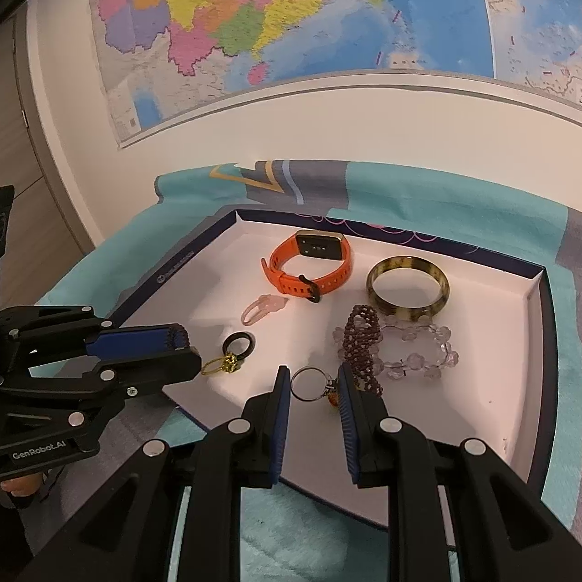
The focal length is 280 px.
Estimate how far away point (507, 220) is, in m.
0.225
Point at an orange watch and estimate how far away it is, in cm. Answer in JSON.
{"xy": [311, 243], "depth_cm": 23.2}
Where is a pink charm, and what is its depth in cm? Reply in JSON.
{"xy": [268, 303], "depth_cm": 20.5}
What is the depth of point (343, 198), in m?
0.320
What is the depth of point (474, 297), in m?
0.182
